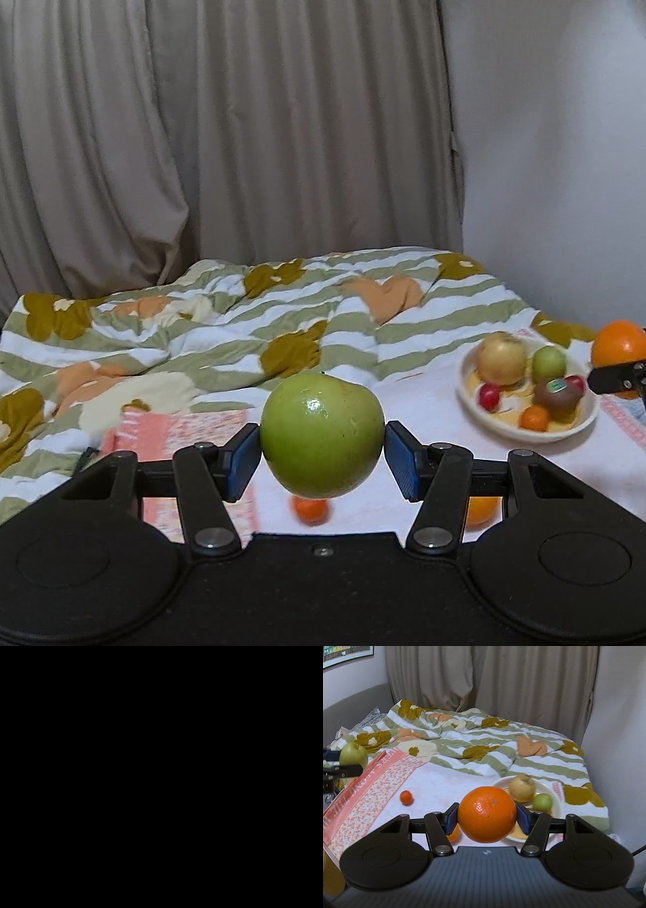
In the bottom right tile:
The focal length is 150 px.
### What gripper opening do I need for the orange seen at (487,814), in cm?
5.0

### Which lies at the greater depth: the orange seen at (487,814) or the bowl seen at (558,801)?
bowl

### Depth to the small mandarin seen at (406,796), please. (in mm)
345

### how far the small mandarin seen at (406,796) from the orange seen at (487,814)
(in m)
0.313

